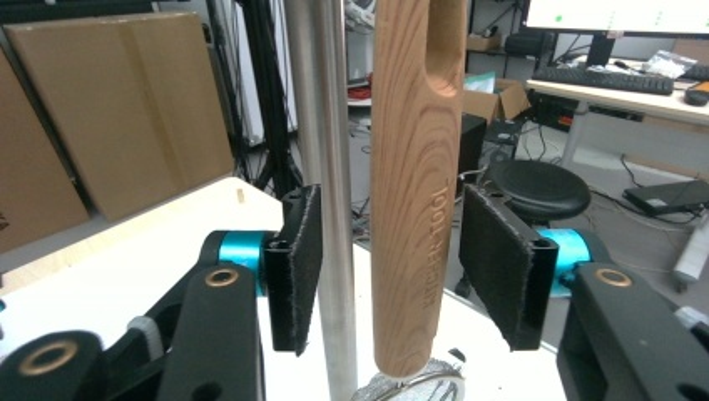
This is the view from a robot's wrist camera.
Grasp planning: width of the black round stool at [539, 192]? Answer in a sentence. Edge to edge, the black round stool at [539, 192] spans 25.7 cm.
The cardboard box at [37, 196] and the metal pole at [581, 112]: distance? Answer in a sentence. Measured in 3D, the distance from the cardboard box at [37, 196] to the metal pole at [581, 112] is 254.0 cm.
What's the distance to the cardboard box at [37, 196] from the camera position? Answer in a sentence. From the viewpoint of this photo, the cardboard box at [37, 196] is 168.9 cm away.
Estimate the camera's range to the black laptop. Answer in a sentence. The black laptop sits 166.3 cm from the camera.
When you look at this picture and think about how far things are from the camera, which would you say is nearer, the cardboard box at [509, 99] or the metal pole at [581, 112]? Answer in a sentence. For the cardboard box at [509, 99] versus the metal pole at [581, 112], closer to the camera is the metal pole.
